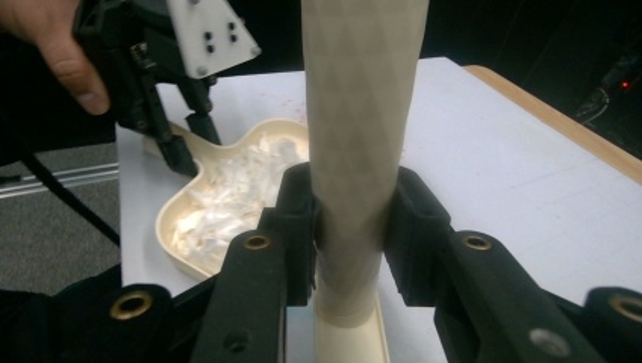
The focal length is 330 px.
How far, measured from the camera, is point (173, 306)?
6.1 centimetres

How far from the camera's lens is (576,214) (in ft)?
1.012

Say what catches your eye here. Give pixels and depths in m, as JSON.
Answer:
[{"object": "handle", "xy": [356, 114], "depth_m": 0.070}, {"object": "dustpan", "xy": [170, 217], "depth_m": 0.241}]

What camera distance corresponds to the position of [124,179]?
274 millimetres

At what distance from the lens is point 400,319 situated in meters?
0.212

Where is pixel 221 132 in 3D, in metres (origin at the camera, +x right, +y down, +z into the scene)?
(-0.100, -0.050, 0.333)

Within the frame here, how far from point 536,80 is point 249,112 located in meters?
1.355

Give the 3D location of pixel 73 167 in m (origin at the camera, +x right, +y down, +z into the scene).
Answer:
(-0.881, -0.050, 1.165)

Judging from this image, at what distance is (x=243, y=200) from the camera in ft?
0.875

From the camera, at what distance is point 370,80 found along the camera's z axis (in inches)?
2.59

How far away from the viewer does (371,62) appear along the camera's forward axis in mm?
64

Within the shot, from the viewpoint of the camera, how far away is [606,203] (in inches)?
12.81

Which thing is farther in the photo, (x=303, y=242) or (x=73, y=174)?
(x=73, y=174)

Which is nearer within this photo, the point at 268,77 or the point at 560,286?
the point at 560,286

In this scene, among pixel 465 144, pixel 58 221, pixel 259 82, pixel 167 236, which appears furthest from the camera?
pixel 58 221

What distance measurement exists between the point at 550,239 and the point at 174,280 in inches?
11.80

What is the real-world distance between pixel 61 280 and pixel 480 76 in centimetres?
111.1
